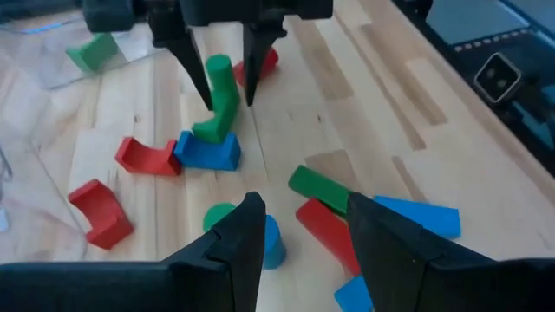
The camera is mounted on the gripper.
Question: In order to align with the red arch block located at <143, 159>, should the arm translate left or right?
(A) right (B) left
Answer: (B) left

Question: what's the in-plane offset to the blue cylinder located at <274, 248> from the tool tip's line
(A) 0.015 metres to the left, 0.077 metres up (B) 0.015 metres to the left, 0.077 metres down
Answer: (B) 0.015 metres to the left, 0.077 metres down

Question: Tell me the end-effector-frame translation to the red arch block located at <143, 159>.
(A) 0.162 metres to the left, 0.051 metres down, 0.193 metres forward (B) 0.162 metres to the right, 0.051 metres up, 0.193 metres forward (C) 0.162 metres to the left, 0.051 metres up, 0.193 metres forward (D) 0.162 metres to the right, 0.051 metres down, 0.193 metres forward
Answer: (A) 0.162 metres to the left, 0.051 metres down, 0.193 metres forward

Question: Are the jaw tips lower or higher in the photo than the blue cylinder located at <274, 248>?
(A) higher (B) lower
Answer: (A) higher

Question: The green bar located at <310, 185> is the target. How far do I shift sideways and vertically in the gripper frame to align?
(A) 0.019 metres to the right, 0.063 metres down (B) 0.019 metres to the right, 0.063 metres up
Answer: (A) 0.019 metres to the right, 0.063 metres down

